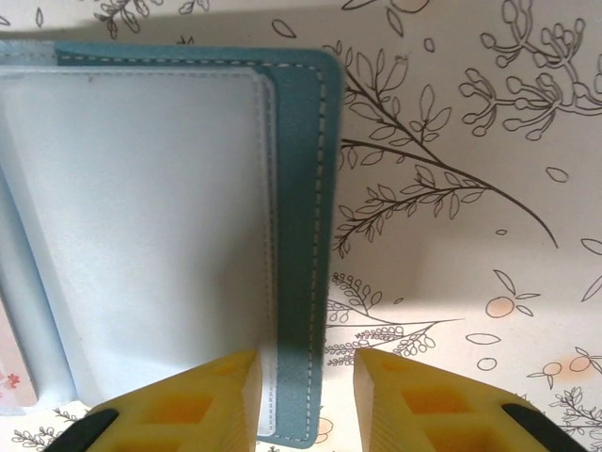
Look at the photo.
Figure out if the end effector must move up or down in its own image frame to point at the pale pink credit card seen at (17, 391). Down.
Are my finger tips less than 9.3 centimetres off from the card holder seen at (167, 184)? Yes
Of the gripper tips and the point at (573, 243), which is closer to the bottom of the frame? The gripper tips are closer to the bottom edge than the point at (573, 243).
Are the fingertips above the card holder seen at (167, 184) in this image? No.
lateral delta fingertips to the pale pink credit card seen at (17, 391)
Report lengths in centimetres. Roughly 8.1 centimetres left for the pale pink credit card seen at (17, 391).
